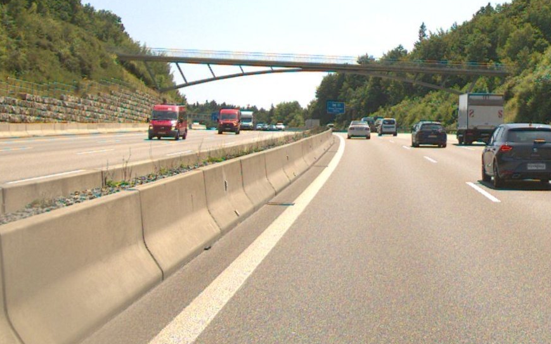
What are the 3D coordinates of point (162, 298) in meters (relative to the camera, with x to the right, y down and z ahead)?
(-0.94, 1.01, 8.91)

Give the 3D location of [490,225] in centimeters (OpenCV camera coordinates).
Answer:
(311, 75, 1470)

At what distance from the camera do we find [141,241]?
956 cm

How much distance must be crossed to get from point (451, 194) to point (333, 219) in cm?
568

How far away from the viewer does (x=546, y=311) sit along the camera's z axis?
813cm

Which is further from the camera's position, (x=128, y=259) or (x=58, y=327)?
(x=128, y=259)

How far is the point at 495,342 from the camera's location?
23.1ft

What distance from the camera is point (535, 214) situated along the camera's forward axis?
53.8ft

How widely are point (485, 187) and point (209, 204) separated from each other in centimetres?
1109

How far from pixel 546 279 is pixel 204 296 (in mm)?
3317

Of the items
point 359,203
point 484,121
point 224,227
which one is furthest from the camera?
point 484,121

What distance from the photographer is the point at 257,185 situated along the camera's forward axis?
18202mm

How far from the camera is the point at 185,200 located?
1173 centimetres

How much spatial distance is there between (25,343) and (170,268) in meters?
3.72

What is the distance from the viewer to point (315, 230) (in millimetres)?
14114

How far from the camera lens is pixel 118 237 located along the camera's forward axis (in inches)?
345

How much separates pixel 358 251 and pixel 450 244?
1.19 meters

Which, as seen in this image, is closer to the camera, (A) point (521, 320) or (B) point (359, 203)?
(A) point (521, 320)

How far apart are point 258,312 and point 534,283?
2.88m

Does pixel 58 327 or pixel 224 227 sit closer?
pixel 58 327

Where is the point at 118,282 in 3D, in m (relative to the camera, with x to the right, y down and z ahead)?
(-1.23, 0.83, 8.39)

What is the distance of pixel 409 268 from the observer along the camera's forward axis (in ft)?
34.7

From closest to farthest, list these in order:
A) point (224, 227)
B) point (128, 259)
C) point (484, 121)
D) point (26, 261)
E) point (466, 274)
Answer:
point (26, 261)
point (128, 259)
point (466, 274)
point (224, 227)
point (484, 121)
